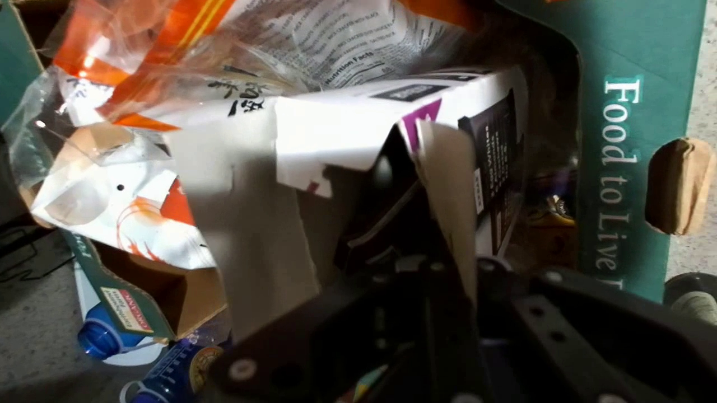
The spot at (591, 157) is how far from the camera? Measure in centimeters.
25.7cm
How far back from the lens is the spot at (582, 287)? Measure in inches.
4.5in
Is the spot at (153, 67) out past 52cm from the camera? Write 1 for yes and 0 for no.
0
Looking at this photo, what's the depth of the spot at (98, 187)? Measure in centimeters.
44.0cm
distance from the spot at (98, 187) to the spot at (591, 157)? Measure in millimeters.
462mm
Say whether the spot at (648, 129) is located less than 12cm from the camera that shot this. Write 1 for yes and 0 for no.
0
